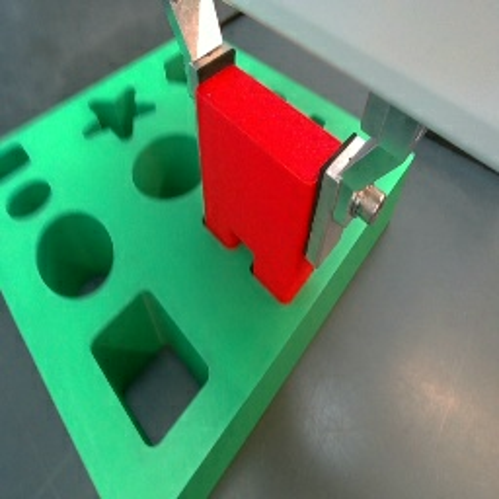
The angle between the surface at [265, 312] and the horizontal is 1°.
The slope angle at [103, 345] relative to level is 89°.
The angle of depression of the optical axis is 51°.
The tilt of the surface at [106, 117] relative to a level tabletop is 85°.
